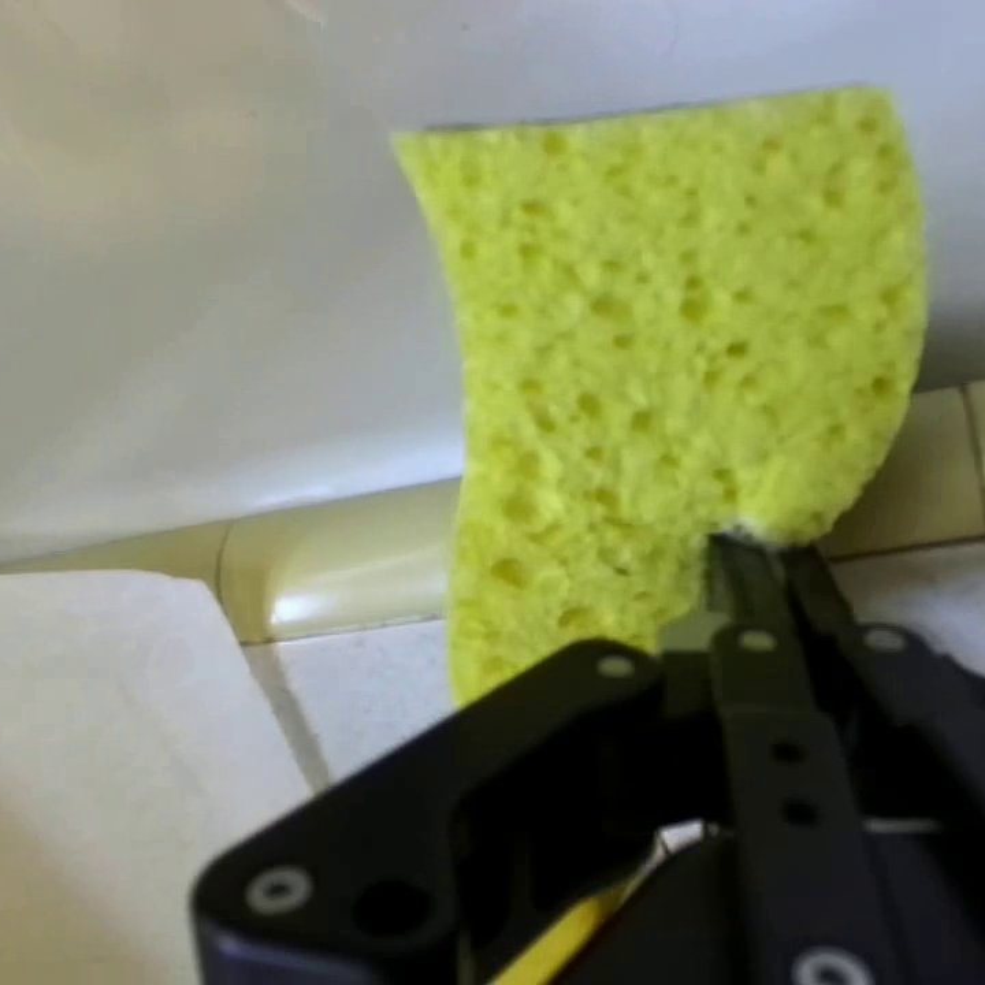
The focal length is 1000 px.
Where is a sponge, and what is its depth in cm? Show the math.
Position in the image: (665, 329)
Endpoints: (651, 112), (701, 592)
Apparent size = √((701 - 651)² + (592 - 112)²) = 483 px
Actual size ≈ 7.3 cm
Distance from the camera = focal length · actual size / apparent size = 1000 · 7.3 / 483 = 15.1 cm
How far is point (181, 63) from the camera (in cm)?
32.7
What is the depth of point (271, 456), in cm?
36.1
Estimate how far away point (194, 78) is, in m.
0.329
